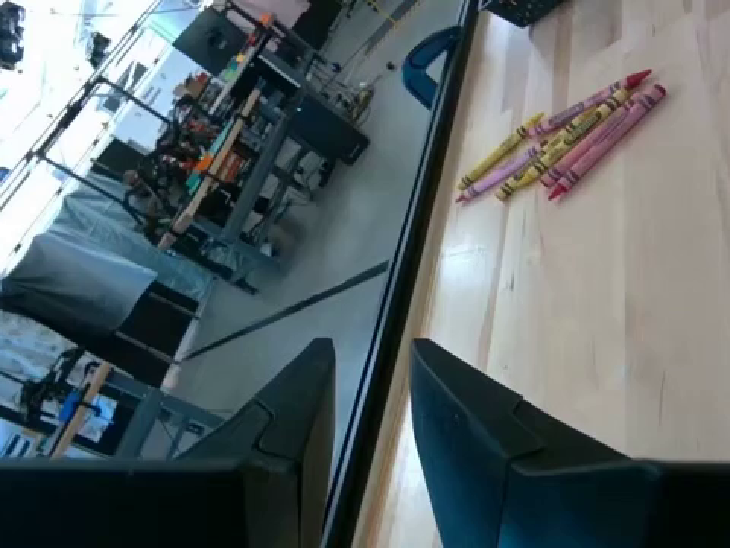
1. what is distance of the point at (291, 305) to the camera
10.8 feet
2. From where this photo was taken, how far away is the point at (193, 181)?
10.3 feet
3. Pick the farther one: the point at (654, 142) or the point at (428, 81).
the point at (428, 81)
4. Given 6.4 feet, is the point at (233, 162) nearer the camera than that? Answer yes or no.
no
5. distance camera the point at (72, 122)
11.2 feet
